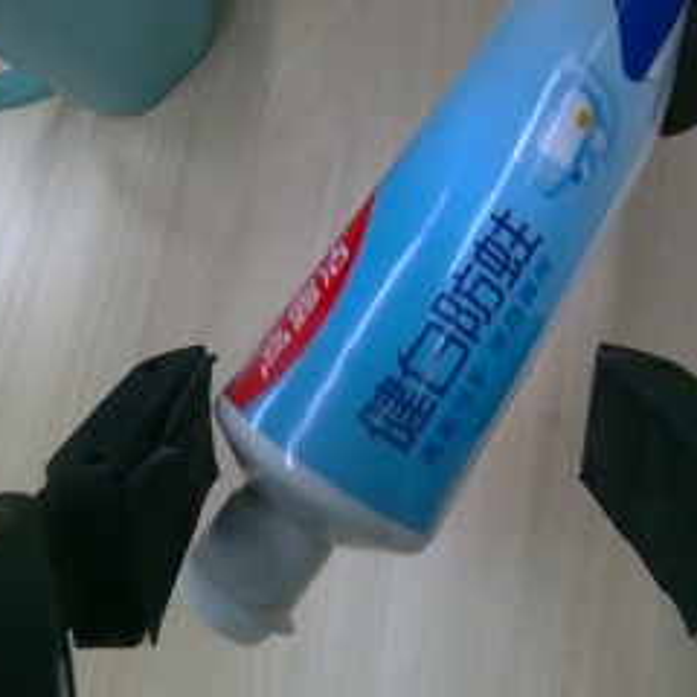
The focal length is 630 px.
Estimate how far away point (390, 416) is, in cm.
7.3
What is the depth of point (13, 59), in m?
0.21
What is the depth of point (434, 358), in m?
0.07
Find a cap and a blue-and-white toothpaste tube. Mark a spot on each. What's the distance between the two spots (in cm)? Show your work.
Cap: at (257, 559), depth ≈ 9.2 cm
Blue-and-white toothpaste tube: at (367, 396), depth ≈ 7.0 cm
Offset in the image plane ≈ 3.0 cm
Depth offset = 9.2 - 7.0 = 2.2 cm
Distance = sqrt(offset in the image plane^2 + depth offset^2) = sqrt(3.0^2 + 2.2^2) = 3.7 cm
